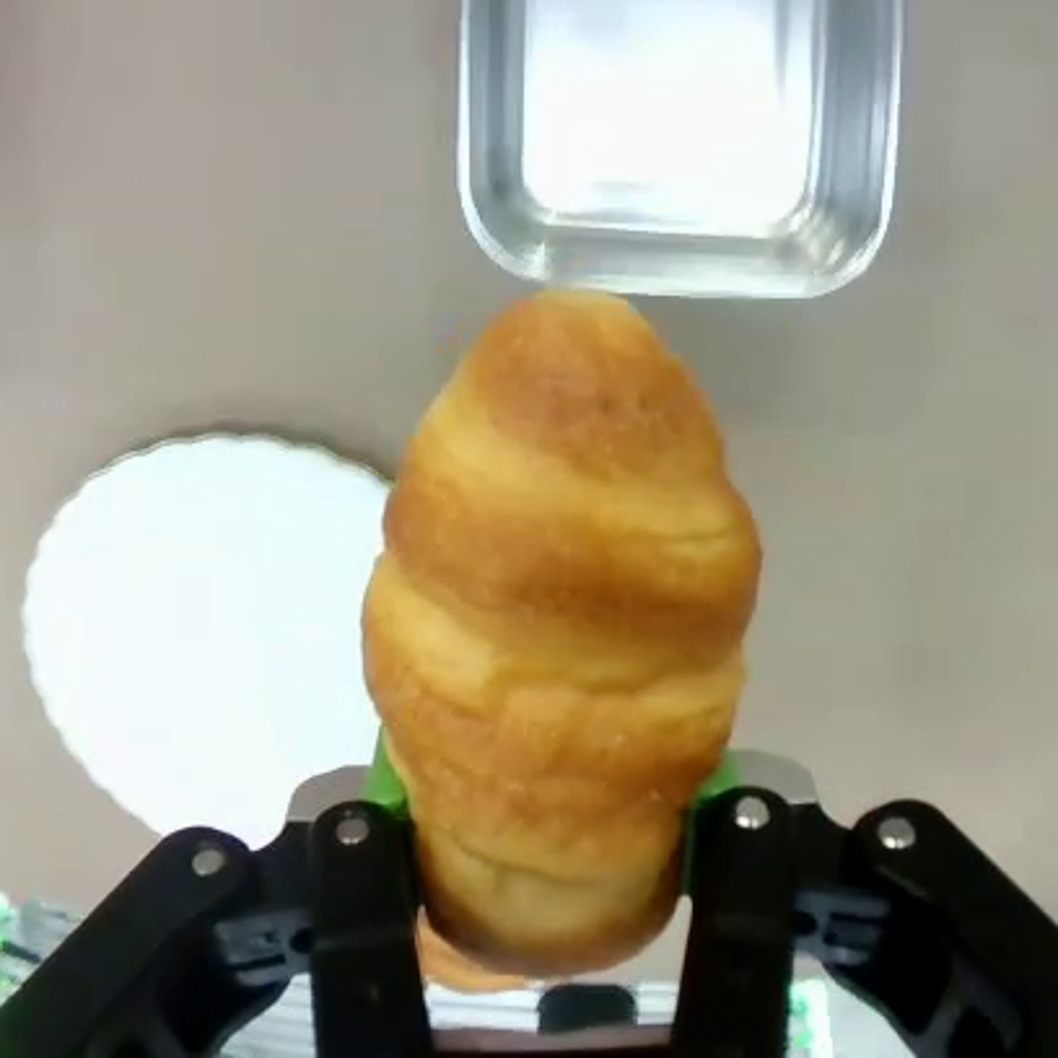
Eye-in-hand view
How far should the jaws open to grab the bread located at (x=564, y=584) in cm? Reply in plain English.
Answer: About 5 cm.
